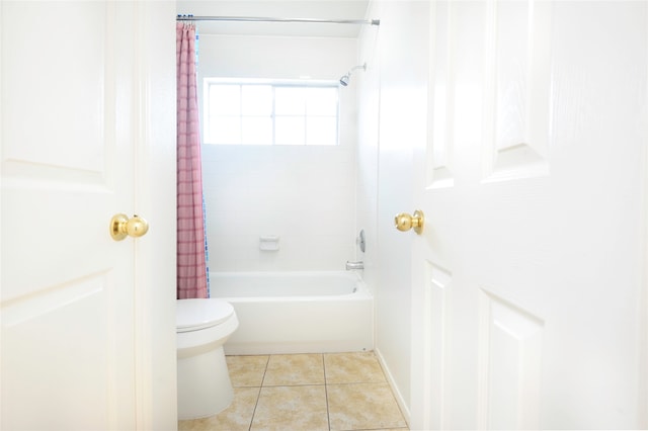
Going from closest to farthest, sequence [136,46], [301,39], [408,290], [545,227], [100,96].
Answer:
[545,227] → [100,96] → [136,46] → [408,290] → [301,39]

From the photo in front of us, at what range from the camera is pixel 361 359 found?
6.68 feet

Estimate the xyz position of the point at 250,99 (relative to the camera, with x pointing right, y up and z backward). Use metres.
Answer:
(-0.68, 1.07, -3.01)

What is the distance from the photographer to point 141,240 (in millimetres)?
815

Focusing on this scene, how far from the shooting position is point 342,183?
2.95 meters

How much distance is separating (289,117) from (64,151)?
8.59ft

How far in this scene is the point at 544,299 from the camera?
15.3 inches

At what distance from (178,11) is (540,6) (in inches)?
110

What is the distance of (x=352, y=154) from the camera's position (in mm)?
2947

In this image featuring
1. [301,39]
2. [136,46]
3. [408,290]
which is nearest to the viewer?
[136,46]

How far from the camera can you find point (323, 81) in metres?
2.91

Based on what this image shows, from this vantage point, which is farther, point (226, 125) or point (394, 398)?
point (226, 125)

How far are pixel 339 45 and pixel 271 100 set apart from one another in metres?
0.77

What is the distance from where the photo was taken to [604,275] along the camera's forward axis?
307 millimetres

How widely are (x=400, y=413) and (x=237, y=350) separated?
1.08 meters

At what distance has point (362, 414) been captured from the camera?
150 cm

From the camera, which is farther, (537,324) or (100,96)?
(100,96)

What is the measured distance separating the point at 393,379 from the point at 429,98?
1.45 meters

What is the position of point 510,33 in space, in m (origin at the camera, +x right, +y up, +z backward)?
(0.26, 0.26, -0.46)

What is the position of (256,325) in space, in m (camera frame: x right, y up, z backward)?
(-0.43, -0.70, -2.09)

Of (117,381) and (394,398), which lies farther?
(394,398)

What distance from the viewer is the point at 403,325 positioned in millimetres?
1512

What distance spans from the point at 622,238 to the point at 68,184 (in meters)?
0.76
